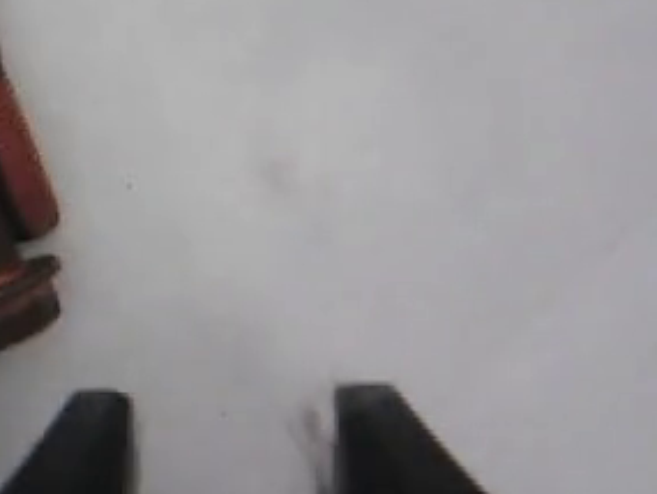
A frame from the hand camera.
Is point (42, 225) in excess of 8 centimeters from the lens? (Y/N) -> Y
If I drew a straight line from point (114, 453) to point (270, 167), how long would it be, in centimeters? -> 11
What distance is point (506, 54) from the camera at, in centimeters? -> 23
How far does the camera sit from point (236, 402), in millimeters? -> 207
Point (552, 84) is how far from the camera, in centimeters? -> 24
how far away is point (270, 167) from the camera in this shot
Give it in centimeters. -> 21
